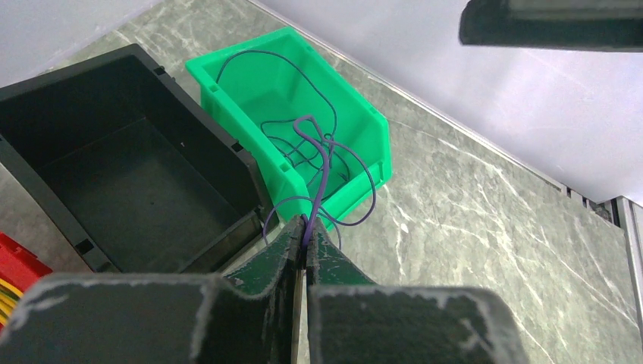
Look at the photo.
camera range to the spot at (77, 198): 261 millimeters
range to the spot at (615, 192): 507 millimeters
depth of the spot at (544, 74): 422 millimeters
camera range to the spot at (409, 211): 365 millimeters
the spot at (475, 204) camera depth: 402 millimeters
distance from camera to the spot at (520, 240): 398 millimeters
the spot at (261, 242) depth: 292 millimeters
